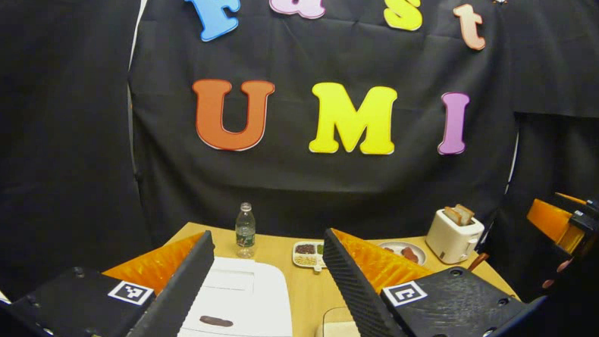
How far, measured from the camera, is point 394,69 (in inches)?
33.81

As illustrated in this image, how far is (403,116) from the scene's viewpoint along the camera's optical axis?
2.960ft

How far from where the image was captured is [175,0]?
2.360 feet

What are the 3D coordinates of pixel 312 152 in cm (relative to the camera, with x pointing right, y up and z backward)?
(4.9, 6.9, -93.8)

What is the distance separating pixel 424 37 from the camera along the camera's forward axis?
80.4cm

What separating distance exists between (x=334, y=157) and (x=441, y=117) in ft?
1.63

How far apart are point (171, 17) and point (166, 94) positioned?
41.3 centimetres

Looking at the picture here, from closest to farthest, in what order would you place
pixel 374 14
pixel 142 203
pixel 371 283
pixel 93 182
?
pixel 371 283, pixel 93 182, pixel 374 14, pixel 142 203

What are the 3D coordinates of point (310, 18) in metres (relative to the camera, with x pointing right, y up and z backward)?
(0.059, 0.670, -0.791)

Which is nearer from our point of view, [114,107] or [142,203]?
[114,107]

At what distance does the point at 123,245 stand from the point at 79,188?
0.39m

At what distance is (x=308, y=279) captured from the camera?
642 mm

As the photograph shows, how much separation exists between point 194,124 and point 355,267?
36.79 inches

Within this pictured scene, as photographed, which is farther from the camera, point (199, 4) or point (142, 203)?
point (142, 203)

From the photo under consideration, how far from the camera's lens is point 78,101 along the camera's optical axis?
1.824 feet

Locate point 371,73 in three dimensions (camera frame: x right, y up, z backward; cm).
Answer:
(29.5, 41.5, -86.6)

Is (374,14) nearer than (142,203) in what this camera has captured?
Yes

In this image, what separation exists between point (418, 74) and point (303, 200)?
2.478ft

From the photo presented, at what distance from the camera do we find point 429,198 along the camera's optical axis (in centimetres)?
94.2

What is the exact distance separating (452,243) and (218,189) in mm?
893

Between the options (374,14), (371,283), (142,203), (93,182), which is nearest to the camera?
(371,283)

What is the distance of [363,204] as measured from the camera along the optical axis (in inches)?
38.05

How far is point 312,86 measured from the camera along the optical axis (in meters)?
0.87
